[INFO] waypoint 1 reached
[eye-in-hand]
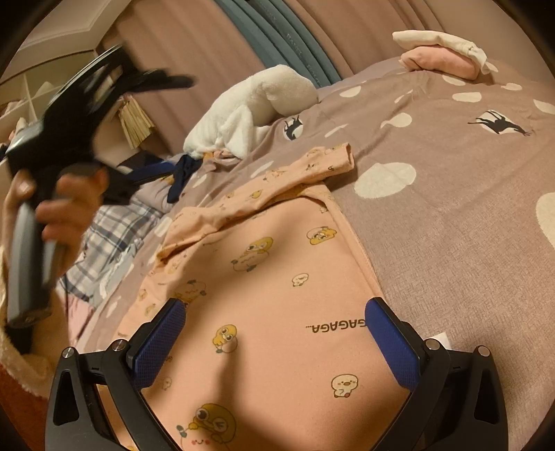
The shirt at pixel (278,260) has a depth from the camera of 18cm.
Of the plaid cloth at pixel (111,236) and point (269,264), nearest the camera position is point (269,264).
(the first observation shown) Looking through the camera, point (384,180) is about 18cm away.
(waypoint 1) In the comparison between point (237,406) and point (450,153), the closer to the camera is point (237,406).
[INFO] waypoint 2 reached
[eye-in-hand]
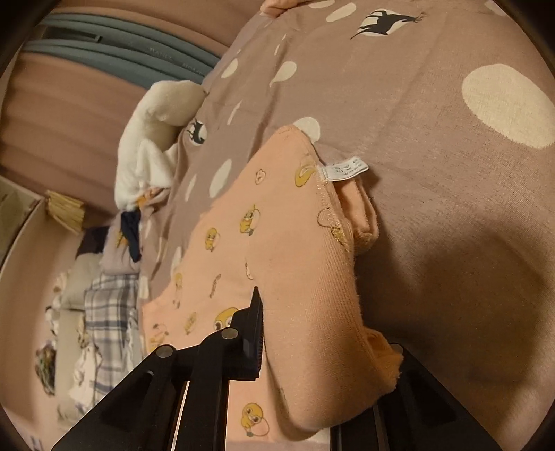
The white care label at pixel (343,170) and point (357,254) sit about 5cm from each other.
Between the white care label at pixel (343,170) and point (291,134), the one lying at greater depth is point (291,134).
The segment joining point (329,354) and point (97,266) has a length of 143cm.
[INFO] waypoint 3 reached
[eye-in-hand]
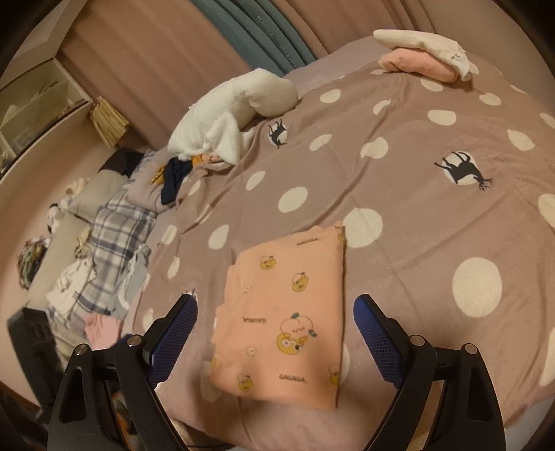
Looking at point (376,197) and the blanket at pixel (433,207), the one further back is point (376,197).
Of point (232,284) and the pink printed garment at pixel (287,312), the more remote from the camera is point (232,284).
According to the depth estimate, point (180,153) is 76cm from the camera.
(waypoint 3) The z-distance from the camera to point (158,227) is 86cm.
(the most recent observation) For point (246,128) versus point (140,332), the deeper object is point (246,128).
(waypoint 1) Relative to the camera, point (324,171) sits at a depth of 21cm.
